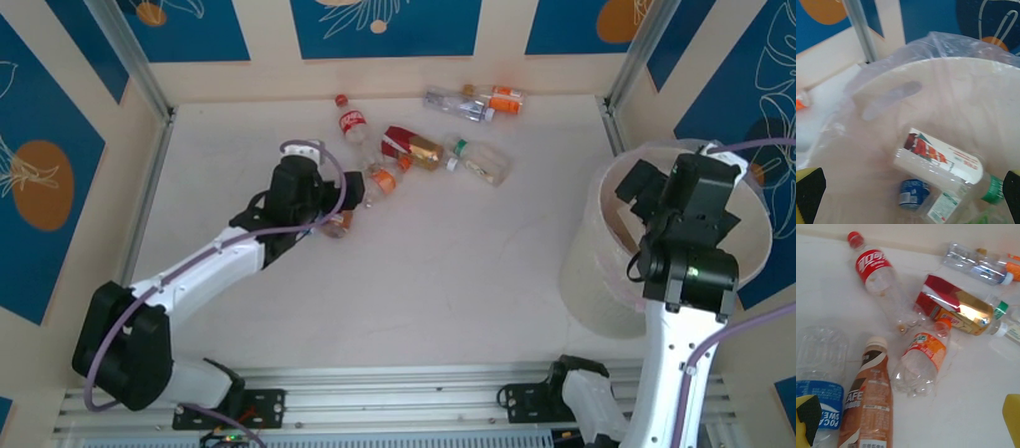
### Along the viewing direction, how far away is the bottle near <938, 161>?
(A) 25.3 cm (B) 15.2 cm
A

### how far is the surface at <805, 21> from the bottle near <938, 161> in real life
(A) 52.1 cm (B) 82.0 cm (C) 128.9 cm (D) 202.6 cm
A

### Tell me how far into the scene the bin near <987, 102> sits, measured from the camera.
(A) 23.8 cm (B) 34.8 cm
A

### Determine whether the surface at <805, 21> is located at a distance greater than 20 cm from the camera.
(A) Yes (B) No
A

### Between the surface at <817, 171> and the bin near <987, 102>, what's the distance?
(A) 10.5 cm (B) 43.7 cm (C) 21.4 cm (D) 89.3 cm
C

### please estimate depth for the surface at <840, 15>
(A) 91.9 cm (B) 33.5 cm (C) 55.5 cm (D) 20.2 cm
C

